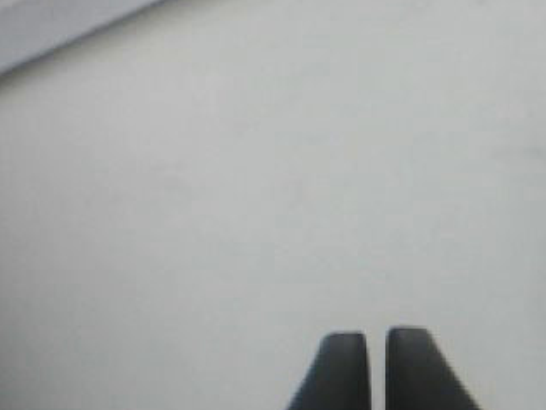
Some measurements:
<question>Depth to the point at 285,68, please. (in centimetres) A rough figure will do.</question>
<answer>Maybe 25 centimetres.</answer>
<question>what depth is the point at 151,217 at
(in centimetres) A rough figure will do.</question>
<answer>Estimated at 27 centimetres.</answer>
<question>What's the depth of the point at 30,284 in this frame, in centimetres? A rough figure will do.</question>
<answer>Roughly 29 centimetres.</answer>
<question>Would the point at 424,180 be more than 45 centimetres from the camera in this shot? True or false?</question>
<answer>false</answer>
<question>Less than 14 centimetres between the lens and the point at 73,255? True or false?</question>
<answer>false</answer>
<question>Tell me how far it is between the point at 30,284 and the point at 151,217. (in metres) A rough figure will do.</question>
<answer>My estimate is 0.05 metres.</answer>
